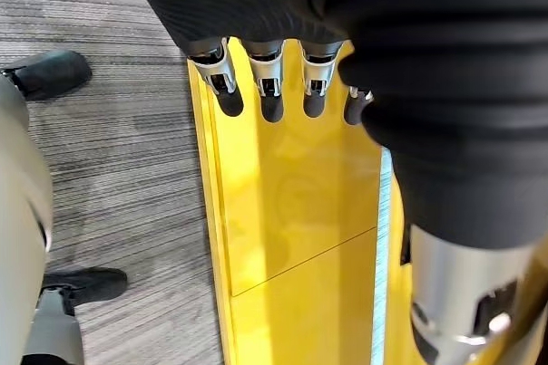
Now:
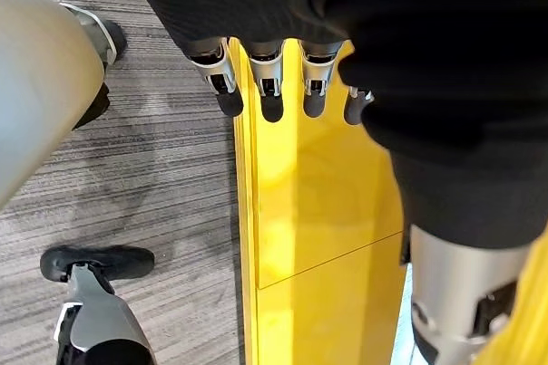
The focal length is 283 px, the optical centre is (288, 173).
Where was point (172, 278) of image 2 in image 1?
[148, 297]
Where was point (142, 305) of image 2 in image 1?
[118, 327]
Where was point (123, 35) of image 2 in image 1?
[87, 64]
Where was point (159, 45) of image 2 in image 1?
[122, 72]
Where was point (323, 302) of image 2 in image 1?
[298, 305]
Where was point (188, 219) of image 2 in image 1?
[160, 237]
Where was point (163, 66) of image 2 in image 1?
[128, 90]
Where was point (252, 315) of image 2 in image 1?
[228, 323]
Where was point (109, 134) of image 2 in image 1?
[75, 158]
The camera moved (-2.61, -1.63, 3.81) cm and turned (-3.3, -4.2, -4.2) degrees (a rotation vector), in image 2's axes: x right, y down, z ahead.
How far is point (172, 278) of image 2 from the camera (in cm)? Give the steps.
Match in image 1: (148, 297)
Lens distortion: small
Without the rotation = (148, 297) rotated by (3.3, 4.2, 4.2) degrees = (168, 265)
Shift in y = 265 - 278 = -13 px
Pixels from centre = 265 - 173 = 92 px
Depth = (focal length · move down - pixels from centre · move ahead) / shift = (283 · (-1.63) - 92 · 3.81) / (-13) = (-461.29 - 350.52) / (-13) = -811.81 / (-13) = 62.4 cm
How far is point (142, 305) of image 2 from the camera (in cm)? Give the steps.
Match in image 1: (118, 327)
Lens distortion: small
Without the rotation = (118, 327) rotated by (3.3, 4.2, 4.2) degrees = (140, 290)
Shift in y = 290 - 305 = -15 px
Pixels from centre = 290 - 173 = 117 px
Depth = (focal length · move down - pixels from centre · move ahead) / shift = (283 · (-1.63) - 117 · 3.81) / (-15) = (-461.29 - 445.77) / (-15) = -907.06 / (-15) = 60.5 cm
